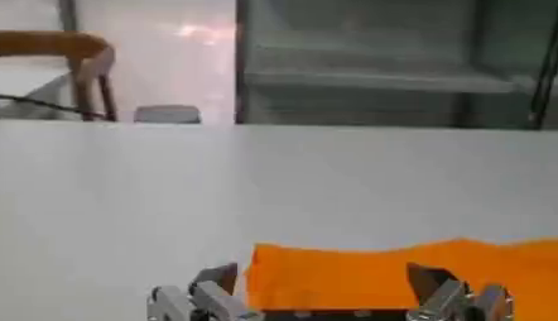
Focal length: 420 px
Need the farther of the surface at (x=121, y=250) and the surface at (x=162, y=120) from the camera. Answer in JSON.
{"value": "surface at (x=162, y=120)"}
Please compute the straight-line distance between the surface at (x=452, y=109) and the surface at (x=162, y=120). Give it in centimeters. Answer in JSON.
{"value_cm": 118}
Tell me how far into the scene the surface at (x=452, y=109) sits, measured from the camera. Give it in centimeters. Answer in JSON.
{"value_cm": 172}
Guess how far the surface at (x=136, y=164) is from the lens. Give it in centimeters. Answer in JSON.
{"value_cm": 49}
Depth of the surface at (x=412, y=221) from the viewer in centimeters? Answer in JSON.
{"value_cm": 39}
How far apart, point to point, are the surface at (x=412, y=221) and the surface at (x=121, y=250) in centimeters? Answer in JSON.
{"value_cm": 26}
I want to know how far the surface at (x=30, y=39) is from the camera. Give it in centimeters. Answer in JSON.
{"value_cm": 160}
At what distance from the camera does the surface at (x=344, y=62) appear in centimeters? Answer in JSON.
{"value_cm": 145}
